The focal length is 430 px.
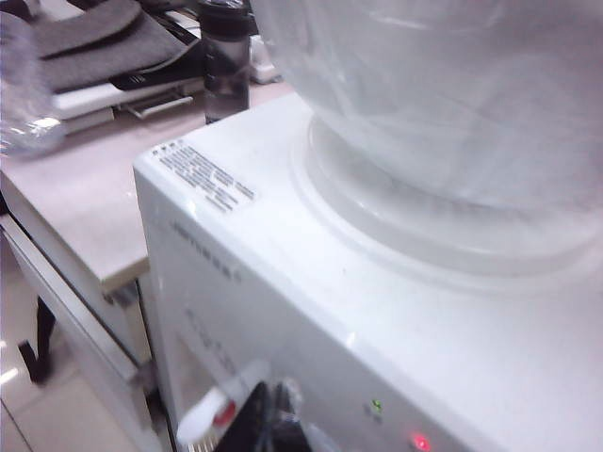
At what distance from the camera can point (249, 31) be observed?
2.029 feet

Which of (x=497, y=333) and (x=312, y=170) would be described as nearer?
(x=497, y=333)

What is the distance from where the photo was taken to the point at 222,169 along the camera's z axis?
0.278 m

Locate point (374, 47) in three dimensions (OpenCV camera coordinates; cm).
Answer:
(2.3, -6.1, 14.9)

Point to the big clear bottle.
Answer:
(452, 94)

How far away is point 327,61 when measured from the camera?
0.561 ft

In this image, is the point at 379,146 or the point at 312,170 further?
the point at 312,170

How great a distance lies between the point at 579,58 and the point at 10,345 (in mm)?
1459

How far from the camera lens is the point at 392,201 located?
0.240 metres

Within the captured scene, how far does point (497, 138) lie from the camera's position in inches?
6.19

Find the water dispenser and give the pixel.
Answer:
(284, 273)

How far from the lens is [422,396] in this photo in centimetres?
18.0

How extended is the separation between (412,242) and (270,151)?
0.401ft

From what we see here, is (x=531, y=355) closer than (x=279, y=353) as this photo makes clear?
Yes

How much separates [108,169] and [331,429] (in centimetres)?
50.3

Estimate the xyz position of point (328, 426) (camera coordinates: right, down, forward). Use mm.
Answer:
(12, 110, 235)

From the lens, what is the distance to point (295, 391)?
0.805ft

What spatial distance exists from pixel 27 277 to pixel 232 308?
777mm

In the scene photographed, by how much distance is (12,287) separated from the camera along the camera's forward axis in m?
1.338
